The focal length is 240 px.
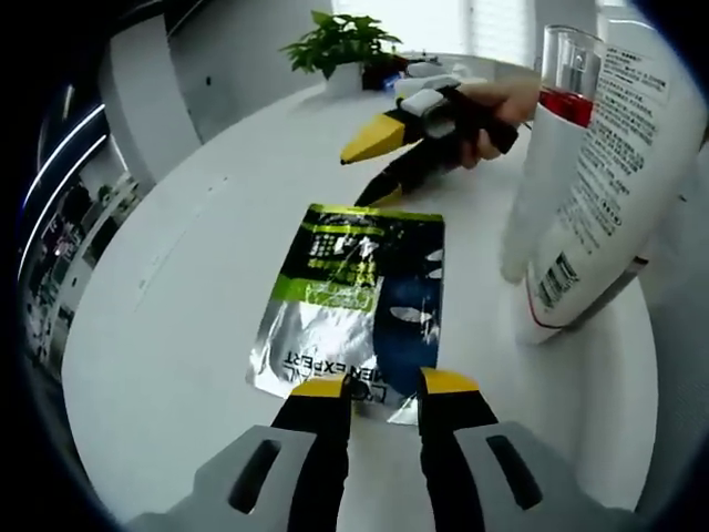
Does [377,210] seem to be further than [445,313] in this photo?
Yes

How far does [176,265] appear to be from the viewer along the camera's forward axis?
8.24 inches

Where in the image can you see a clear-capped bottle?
[554, 144]

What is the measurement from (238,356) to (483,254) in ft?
0.654

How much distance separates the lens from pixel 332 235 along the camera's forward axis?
197 millimetres

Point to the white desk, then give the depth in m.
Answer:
[199,255], 0.211 m

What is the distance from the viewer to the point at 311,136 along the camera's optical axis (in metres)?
0.376

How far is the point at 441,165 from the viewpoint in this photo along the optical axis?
20.2cm

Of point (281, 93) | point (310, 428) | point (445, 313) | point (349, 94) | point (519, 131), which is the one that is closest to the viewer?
point (310, 428)

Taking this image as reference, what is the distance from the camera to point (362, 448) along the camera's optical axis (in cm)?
10.2

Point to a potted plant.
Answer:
(346, 50)

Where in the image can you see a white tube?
[607,166]

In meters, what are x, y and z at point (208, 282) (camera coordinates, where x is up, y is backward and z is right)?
(-0.008, -0.185, -0.163)

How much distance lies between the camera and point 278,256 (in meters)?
0.192

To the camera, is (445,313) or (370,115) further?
(370,115)

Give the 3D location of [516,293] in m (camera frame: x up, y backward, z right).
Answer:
(-0.014, -0.142, 0.097)

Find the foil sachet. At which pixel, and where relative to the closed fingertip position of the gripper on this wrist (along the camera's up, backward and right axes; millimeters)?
(352, 297), offset (34, -34, -14)

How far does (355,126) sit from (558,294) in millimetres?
430

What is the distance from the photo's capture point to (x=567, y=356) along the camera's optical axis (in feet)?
0.369

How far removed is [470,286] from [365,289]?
0.241 ft

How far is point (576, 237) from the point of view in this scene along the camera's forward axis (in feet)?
0.209

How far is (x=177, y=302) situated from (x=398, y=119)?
0.864 feet
